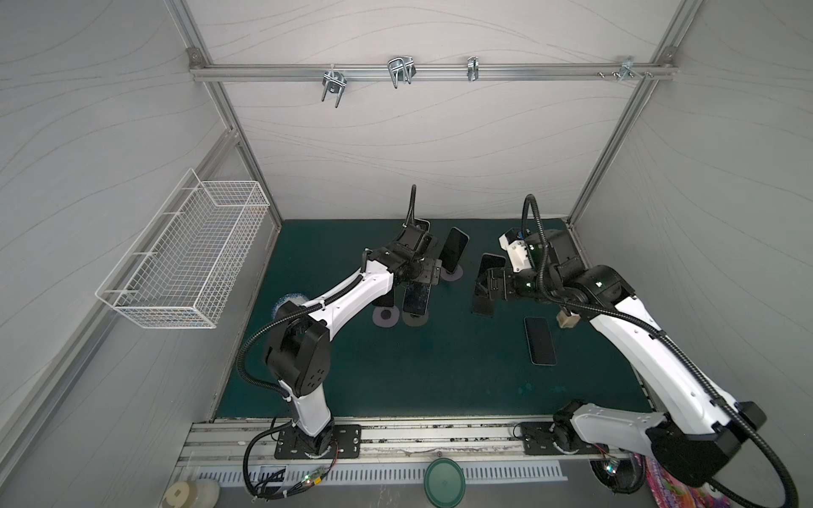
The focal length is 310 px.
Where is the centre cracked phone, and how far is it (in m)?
(417, 302), 0.916 m
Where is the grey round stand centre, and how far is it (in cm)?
(413, 320), 97.0 cm
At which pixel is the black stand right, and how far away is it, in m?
(484, 305), 1.016 m
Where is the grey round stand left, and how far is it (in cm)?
(385, 316), 98.1 cm
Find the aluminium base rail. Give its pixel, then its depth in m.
(484, 442), 0.764 m
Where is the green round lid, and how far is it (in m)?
(445, 480), 0.618 m
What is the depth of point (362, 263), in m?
0.591
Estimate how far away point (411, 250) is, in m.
0.676
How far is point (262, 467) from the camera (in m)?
0.733
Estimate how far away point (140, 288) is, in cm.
60.0
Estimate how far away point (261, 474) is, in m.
0.733
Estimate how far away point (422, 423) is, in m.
0.783
